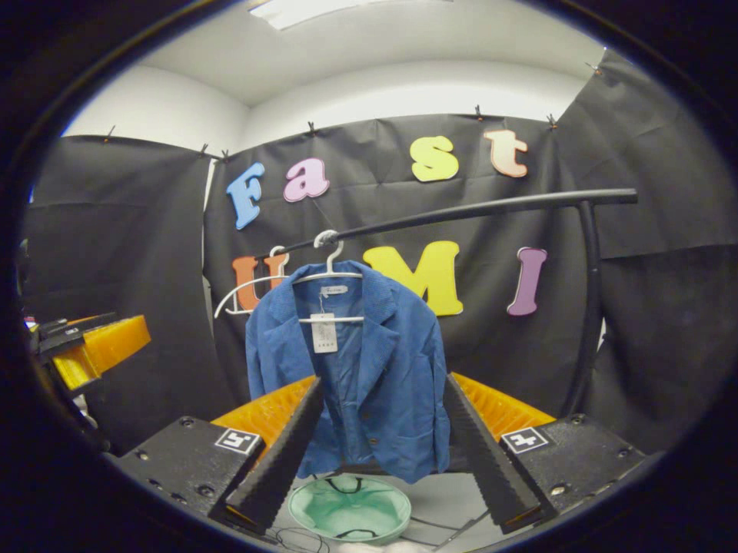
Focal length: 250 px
**Compared with the surface at 483,252, is the black rail at 473,209 farther from the camera?**
no

**What distance separates the black rail at 473,209 from the blue jacket at 357,369?**
Approximately 426 millimeters.

**The surface at 570,210 is how far from the surface at 191,291?**
Close to 1733 millimeters.

**Compared with the surface at 570,210, is the blue jacket at 357,369 farther from the camera?**
no

**How much greater is the camera distance to the surface at 206,208 than to the surface at 191,291?**
Around 142 millimeters, I think.

**Less than 2000 millimeters from the camera: is that where the surface at 332,228 is?**
yes

**Give the 3D distance separating the surface at 206,208 and the surface at 253,251.**
About 457 millimeters.

**Estimate how far from the lens the surface at 376,365 is.**
Approximately 443 millimeters.

